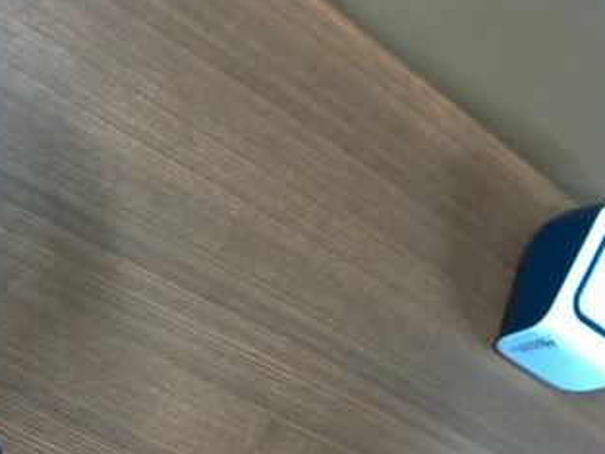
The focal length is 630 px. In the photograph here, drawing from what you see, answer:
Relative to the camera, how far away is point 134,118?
38.4cm

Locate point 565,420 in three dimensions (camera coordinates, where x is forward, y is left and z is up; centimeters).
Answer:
(47.3, -20.2, -14.9)

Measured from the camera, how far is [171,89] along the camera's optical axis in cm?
40.0

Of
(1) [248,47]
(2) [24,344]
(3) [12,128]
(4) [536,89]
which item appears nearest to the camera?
(2) [24,344]

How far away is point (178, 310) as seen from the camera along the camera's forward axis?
14.41 inches

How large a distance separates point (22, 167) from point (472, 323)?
0.317 metres

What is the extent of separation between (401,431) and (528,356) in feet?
0.377

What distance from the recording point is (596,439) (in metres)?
0.482

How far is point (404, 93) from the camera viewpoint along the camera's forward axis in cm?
48.5

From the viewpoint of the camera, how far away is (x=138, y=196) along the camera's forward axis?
1.224 feet

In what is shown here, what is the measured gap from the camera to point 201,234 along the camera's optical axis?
0.384m

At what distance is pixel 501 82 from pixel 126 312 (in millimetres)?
319

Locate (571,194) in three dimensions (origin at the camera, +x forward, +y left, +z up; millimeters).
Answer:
(540, -234, 29)

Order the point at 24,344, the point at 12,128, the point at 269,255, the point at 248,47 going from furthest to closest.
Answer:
the point at 248,47 → the point at 269,255 → the point at 12,128 → the point at 24,344

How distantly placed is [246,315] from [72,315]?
10.0 centimetres

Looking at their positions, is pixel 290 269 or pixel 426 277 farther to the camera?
pixel 426 277

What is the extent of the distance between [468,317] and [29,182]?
30.7cm

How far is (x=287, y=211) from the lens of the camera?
414mm

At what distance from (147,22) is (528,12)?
0.817 feet

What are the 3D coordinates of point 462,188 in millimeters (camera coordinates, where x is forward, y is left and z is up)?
(486, -125, 30)

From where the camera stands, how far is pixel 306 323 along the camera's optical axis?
0.399 metres

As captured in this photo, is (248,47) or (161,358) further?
(248,47)

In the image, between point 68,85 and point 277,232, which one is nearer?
point 68,85
